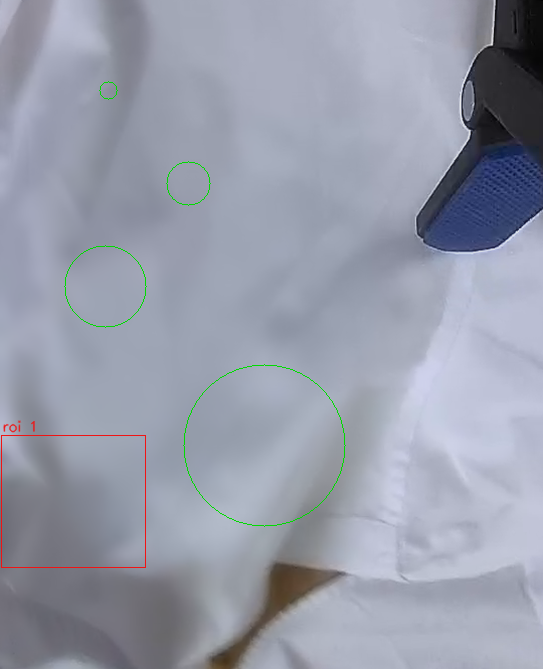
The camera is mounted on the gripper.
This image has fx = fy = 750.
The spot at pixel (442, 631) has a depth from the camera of 11.0 inches.
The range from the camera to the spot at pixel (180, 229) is 10.9 inches.
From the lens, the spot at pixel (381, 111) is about 9.5 inches away.
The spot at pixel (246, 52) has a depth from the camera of 10.3 inches.
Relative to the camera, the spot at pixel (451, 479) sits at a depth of 10.0 inches.
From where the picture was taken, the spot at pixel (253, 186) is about 10.4 inches away.
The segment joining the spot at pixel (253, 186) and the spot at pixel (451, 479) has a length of 4.9 inches.
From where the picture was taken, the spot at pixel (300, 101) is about 10.0 inches away.
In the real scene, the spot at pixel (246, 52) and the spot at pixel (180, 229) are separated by 2.8 inches, point to point.
